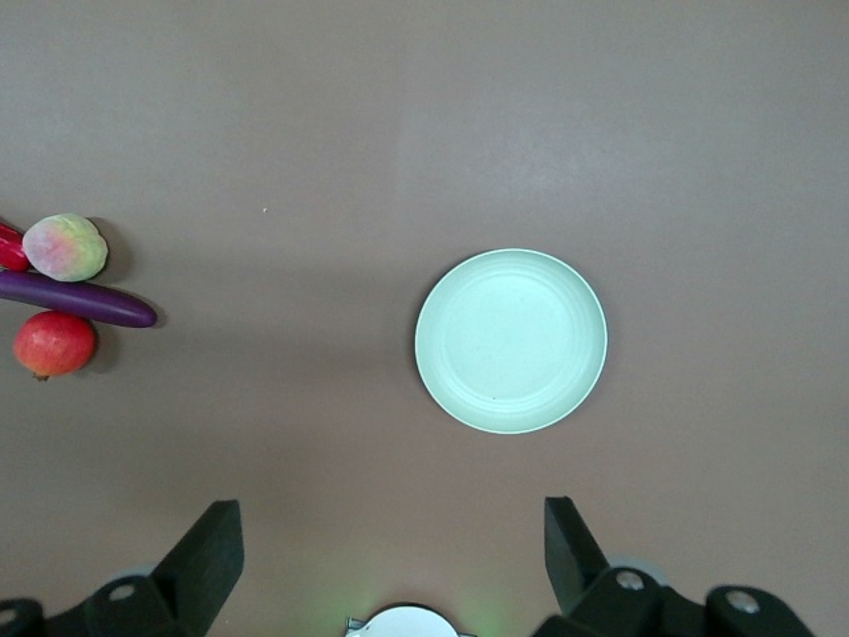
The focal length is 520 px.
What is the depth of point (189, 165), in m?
0.603
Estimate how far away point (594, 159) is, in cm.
58.4
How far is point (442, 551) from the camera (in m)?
0.697
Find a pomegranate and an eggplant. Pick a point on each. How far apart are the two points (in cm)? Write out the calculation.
Pomegranate: pixel (55, 343), depth ~ 59.0 cm
Eggplant: pixel (80, 301), depth ~ 60.2 cm
Difference in the image plane ~ 5.3 cm
Depth difference = 60.2 - 59.0 = 1.2 cm
Straight-line distance = sqrt(difference in the image plane**2 + depth difference**2) = sqrt(5.3**2 + 1.2**2) = 5.4 cm
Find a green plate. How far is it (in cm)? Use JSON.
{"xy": [511, 341], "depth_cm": 62.5}
